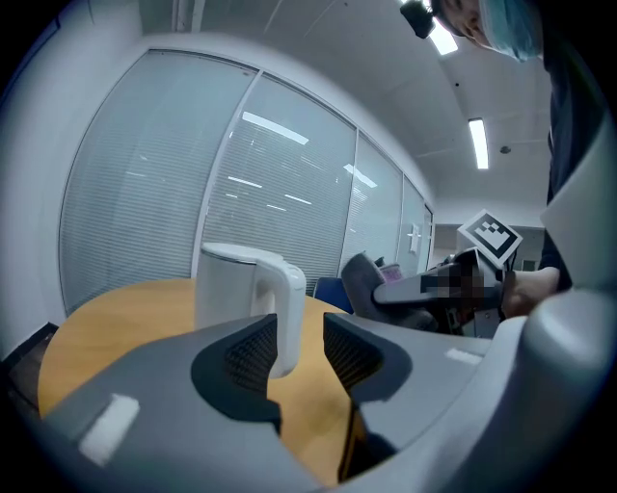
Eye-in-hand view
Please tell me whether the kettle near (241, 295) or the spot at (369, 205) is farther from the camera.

The spot at (369, 205)

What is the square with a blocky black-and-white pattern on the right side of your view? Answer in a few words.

A fiducial marker

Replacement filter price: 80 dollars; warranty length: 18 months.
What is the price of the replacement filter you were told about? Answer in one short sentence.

The replacement filter costs 80 dollars.

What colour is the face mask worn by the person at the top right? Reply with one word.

Blue

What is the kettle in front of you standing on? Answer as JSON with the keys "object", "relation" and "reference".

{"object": "kettle", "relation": "on", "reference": "table"}

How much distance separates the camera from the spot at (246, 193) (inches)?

33.7 inches

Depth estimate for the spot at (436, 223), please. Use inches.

113.7 inches

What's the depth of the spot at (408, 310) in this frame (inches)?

5.3 inches

